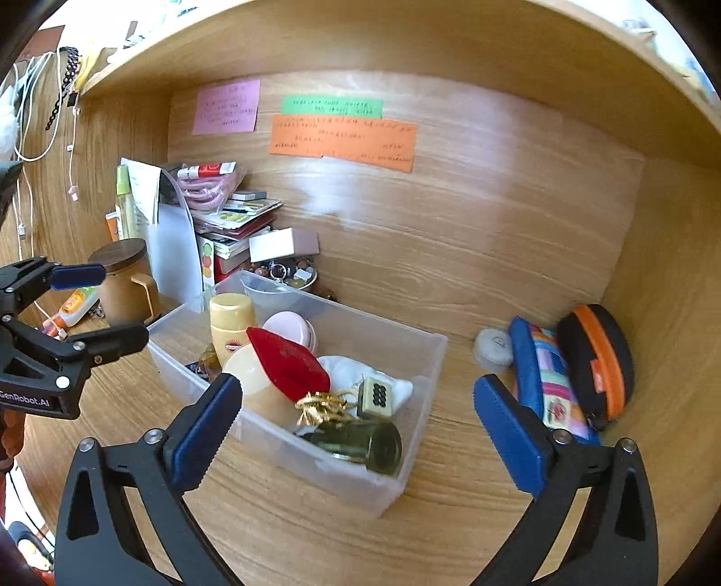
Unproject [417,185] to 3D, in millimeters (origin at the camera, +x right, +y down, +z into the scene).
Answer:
(77, -143, 320)

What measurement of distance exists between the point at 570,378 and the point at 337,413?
253mm

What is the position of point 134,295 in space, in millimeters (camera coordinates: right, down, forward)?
(-273, -6, 262)

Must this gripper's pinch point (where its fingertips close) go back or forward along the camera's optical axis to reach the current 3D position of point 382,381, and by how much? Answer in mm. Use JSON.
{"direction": "forward", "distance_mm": 104}

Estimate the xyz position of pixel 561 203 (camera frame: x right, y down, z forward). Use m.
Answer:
(0.256, -0.120, 0.263)

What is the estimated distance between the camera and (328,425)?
18.4 cm

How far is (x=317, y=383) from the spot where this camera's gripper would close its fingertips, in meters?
0.077

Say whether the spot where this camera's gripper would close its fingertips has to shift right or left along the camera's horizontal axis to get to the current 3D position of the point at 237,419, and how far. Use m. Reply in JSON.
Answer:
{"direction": "left", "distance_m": 0.091}

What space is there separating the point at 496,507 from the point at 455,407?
12.7 cm

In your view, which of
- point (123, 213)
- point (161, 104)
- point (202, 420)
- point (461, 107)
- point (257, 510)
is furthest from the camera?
point (161, 104)

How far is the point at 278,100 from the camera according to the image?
1.021 feet

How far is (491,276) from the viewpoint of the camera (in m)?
0.341

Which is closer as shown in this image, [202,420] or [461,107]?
[202,420]

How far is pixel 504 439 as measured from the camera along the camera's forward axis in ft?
0.245

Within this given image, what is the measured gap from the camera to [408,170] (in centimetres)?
31.5

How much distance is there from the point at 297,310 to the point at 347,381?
117mm

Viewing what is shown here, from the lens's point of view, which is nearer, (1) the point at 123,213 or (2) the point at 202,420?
(2) the point at 202,420

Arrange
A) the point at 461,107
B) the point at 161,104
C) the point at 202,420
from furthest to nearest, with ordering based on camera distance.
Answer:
the point at 161,104, the point at 461,107, the point at 202,420

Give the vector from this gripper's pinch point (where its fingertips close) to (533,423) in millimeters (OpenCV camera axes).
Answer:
(54, 2, -61)

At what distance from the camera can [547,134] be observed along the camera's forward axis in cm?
23.0

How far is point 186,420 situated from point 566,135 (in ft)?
1.363

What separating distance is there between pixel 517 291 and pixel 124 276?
0.502 m

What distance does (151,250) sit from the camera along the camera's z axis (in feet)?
1.167

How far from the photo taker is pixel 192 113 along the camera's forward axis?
0.350 meters

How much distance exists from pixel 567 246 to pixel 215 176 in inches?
19.14

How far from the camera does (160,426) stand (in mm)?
201

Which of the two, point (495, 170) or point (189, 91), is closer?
point (495, 170)
